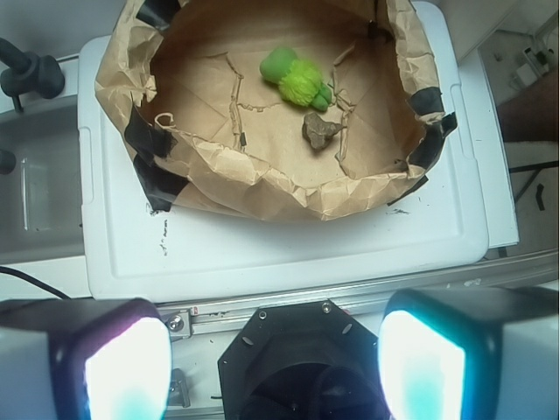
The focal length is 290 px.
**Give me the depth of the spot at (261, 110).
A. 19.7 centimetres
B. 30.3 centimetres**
B.

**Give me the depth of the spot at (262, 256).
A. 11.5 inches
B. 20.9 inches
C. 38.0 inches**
A.

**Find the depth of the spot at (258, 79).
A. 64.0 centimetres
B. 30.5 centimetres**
B.

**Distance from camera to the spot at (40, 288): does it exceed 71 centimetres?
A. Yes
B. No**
B.

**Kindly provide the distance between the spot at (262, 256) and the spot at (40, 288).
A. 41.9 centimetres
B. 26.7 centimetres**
B.

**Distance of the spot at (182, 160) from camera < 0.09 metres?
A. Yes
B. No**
B.

